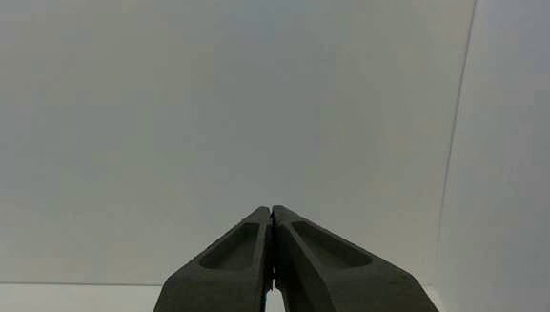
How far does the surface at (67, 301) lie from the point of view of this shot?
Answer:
56.9 centimeters.
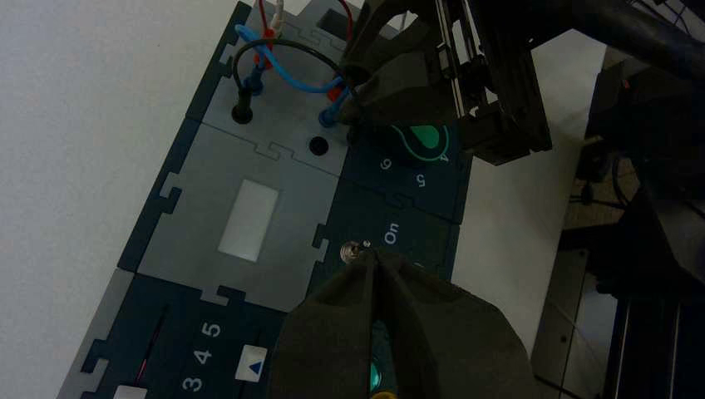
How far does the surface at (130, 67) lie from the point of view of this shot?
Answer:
22.4 centimeters.
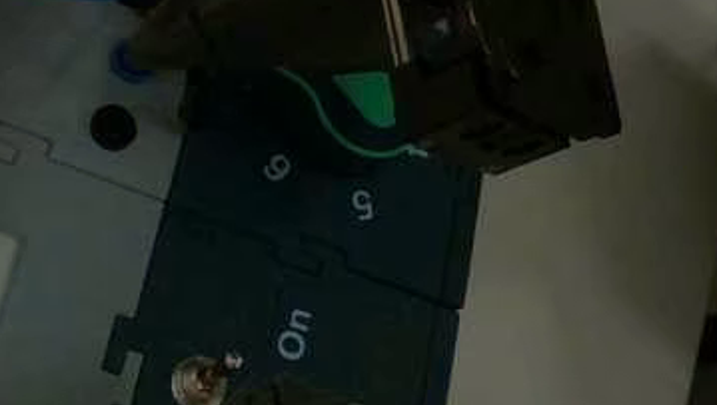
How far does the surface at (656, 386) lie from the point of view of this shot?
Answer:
46.1 centimeters.
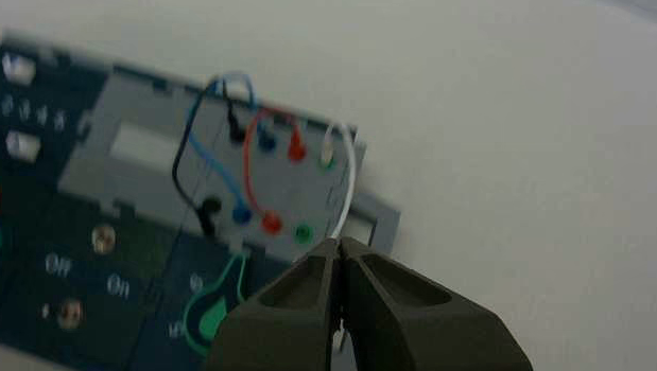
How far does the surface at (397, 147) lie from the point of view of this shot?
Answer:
42.7 centimeters.
